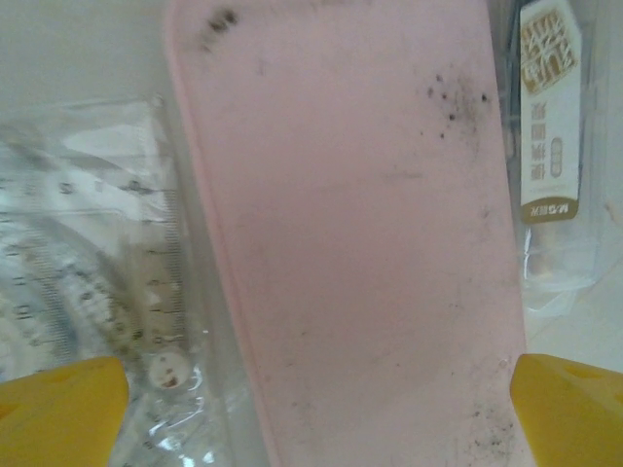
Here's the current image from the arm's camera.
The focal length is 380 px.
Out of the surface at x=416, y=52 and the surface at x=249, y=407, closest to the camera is the surface at x=416, y=52.
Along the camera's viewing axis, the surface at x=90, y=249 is 12.1 cm out.
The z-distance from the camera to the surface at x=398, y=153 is 11.2 cm.
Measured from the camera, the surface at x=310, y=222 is 11.1 cm away.
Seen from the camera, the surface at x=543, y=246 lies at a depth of 14.9 cm.
